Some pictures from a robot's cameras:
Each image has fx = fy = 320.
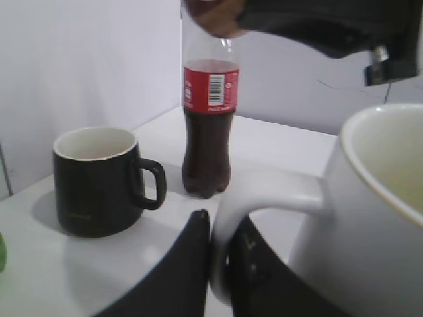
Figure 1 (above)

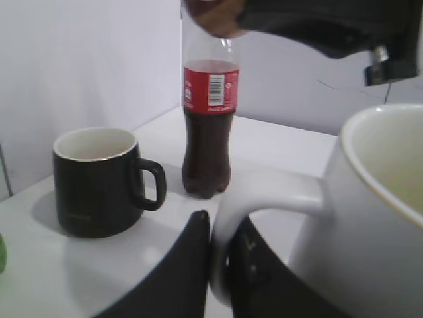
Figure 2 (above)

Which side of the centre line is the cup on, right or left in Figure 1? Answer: left
